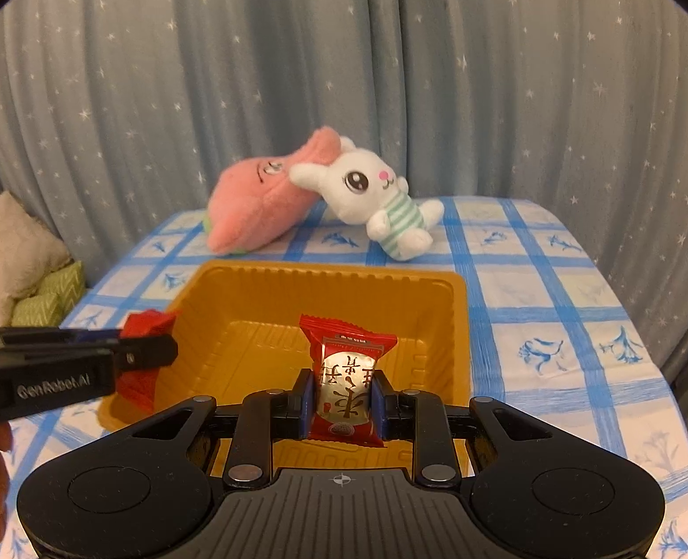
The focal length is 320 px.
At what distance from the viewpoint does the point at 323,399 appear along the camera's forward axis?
0.12 m

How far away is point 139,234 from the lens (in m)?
0.82

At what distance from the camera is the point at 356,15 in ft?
1.38

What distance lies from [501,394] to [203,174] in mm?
712

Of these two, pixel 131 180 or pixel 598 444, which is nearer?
pixel 598 444

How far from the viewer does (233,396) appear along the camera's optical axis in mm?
282

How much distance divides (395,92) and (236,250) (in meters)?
0.39

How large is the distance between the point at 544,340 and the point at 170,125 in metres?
0.79

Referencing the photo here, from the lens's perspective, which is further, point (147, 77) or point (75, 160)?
point (75, 160)

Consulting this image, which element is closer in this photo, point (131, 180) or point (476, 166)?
point (476, 166)

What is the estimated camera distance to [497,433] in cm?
6.6

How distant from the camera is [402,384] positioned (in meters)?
0.28

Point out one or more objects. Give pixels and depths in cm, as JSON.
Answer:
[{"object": "blue checked tablecloth", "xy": [563, 302], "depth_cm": 33.2}, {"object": "gold plastic tray", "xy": [448, 328], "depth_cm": 25.3}]

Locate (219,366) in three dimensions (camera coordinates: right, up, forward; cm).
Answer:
(-12.7, -8.8, 31.2)

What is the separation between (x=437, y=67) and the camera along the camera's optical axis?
49.1cm

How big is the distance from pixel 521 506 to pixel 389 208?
1.242 ft

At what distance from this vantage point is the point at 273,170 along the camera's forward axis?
17.52 inches

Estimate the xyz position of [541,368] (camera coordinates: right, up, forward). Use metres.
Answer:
(0.189, -0.083, 0.267)
